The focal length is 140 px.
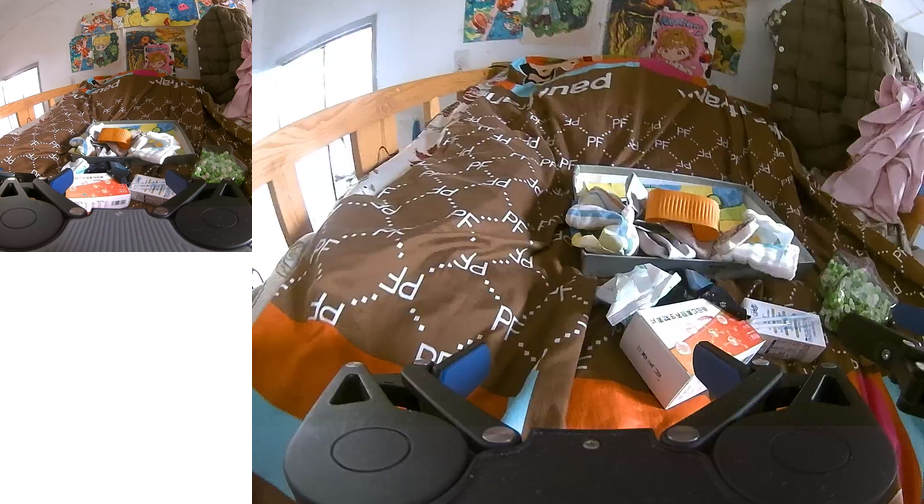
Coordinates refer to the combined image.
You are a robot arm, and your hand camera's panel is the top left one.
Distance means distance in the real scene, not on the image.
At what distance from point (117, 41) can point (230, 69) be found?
3.154 feet

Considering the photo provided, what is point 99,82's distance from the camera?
112.5 cm

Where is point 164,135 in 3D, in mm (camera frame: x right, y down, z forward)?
(103, 23, 371)

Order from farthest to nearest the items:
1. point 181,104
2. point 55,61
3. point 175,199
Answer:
point 55,61
point 181,104
point 175,199

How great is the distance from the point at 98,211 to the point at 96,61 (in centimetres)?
137.5

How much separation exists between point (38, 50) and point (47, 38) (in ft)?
0.631

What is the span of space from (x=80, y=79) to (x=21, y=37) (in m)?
1.216

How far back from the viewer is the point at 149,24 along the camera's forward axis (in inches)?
40.03

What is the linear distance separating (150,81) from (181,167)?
57.9 centimetres

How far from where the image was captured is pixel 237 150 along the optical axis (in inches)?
13.22

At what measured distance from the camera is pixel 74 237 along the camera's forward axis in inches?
1.43

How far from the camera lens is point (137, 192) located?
0.280m

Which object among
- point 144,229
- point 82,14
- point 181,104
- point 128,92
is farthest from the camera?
point 82,14

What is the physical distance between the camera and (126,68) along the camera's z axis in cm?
120.9

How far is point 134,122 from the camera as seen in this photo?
2.013ft

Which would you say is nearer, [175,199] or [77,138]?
[175,199]

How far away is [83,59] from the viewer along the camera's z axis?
1256 mm

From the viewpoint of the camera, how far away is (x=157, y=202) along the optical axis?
265 mm

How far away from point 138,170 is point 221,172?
0.695 ft

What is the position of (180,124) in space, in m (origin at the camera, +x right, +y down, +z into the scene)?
(0.235, -0.007, 0.594)

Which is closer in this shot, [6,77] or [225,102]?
[225,102]

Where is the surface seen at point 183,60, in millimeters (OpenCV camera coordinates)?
(494, -565, 1071)

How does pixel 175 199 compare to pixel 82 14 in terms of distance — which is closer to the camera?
pixel 175 199
